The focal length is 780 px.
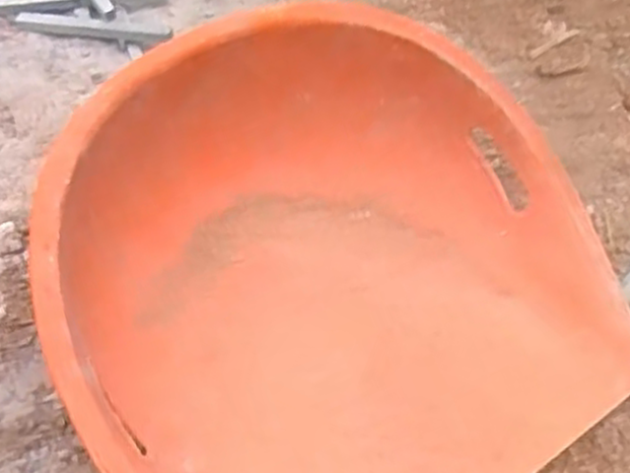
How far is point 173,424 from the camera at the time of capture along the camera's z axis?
0.60 m

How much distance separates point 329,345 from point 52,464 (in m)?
0.25

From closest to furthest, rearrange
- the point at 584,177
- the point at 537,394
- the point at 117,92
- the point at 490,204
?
1. the point at 117,92
2. the point at 537,394
3. the point at 490,204
4. the point at 584,177

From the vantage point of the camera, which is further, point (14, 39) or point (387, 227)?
point (14, 39)

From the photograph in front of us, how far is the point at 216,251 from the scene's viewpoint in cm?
71.0

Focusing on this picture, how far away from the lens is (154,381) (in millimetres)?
610

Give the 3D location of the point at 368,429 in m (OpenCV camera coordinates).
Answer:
(0.041, 0.153, 0.620)

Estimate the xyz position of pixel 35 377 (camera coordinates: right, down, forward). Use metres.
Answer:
(-0.231, 0.117, 0.625)

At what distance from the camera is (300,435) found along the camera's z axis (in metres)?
0.61

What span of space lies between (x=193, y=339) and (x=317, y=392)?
112 mm

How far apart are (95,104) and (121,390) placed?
0.716 ft

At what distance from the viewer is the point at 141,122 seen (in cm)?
61.4

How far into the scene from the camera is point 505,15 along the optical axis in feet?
3.05

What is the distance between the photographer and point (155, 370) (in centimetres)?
61.7

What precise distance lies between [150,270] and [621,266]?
17.00 inches

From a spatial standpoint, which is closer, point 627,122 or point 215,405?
point 215,405

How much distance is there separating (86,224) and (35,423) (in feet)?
0.55

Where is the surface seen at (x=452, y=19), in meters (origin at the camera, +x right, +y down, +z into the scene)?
(0.154, -0.247, 0.924)

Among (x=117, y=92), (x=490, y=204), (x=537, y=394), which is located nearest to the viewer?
(x=117, y=92)

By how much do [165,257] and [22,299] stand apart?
12.9cm

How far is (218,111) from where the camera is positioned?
2.216ft

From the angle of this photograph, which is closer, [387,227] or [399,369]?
[399,369]

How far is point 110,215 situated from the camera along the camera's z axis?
2.041 ft
